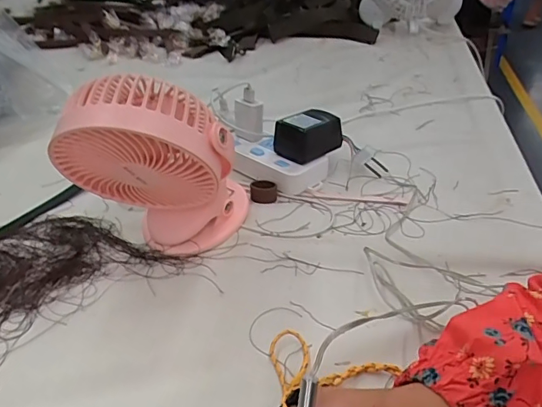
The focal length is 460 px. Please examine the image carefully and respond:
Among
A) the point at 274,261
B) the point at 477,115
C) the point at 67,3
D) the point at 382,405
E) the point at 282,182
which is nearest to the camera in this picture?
the point at 382,405

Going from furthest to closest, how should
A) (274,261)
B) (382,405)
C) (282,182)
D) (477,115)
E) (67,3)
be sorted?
1. (67,3)
2. (477,115)
3. (282,182)
4. (274,261)
5. (382,405)

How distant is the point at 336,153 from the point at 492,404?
1.142 feet

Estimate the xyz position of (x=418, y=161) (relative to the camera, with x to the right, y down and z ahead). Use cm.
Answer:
(18.5, -5.3, 58.0)

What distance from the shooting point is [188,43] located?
3.105ft

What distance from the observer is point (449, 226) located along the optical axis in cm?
47.7

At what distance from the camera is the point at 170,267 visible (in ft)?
1.461

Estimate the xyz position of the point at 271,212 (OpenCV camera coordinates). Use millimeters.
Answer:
(1, 9, 508)

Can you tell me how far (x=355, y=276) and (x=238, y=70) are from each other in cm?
55.4

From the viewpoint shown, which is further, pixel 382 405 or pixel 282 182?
pixel 282 182

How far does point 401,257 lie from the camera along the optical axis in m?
0.440

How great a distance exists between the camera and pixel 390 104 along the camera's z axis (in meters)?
0.714

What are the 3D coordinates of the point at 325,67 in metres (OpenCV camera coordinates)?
(0.100, -0.251, 0.852)

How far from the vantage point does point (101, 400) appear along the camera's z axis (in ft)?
1.130

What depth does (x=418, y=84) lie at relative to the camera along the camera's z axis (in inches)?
29.99

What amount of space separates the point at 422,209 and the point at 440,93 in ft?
1.009

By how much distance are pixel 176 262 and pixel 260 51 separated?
584 mm

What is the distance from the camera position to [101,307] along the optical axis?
0.413 metres

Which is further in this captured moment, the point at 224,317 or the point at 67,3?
the point at 67,3

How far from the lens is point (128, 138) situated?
0.339 metres

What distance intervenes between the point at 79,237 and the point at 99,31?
25.02 inches

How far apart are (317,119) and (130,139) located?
256 mm
